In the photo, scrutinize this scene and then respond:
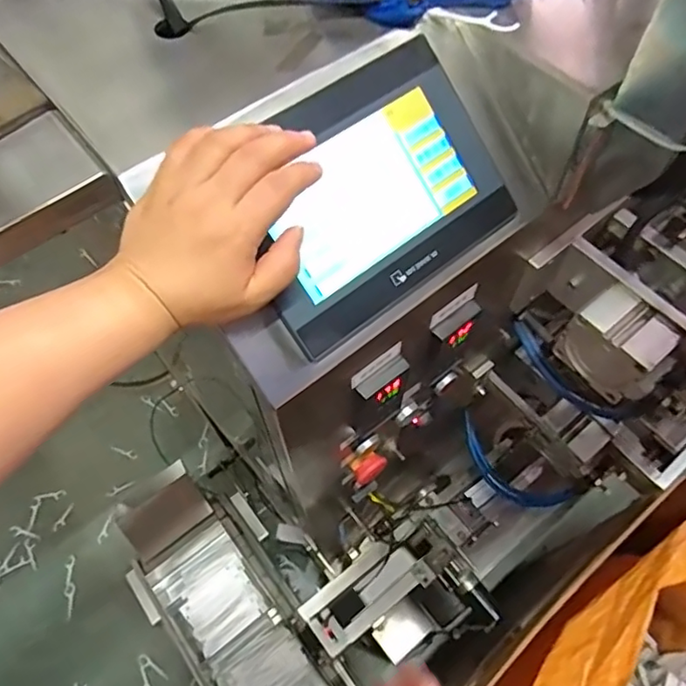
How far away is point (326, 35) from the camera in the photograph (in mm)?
408

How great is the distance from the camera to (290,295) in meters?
0.38

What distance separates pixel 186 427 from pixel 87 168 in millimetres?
1066

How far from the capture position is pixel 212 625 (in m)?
0.86

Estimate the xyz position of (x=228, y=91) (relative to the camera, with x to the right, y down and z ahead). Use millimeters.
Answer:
(-74, -163, 377)

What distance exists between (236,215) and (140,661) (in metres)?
1.14

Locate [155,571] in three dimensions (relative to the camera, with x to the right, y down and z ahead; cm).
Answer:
(-29.5, 36.0, 91.7)

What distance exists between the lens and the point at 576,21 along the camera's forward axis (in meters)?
0.44

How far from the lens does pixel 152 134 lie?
1.190 feet

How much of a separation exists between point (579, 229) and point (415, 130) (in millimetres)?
217

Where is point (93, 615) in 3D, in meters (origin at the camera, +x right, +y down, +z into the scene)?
(-0.509, 0.557, 1.188)

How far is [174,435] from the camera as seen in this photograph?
1.34 meters

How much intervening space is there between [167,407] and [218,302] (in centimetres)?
109.4

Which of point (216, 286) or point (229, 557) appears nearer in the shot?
point (216, 286)

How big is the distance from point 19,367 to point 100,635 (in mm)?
1135

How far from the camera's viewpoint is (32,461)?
1300mm

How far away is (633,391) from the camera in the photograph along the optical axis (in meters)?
0.51

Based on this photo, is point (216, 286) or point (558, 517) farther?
point (558, 517)

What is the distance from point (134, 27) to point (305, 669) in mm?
763

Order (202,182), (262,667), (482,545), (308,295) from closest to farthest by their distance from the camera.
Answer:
(202,182), (308,295), (262,667), (482,545)

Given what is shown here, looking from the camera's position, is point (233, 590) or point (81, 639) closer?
point (233, 590)

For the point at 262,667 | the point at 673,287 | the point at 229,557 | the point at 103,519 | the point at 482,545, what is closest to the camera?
the point at 673,287

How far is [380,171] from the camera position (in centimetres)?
40.8
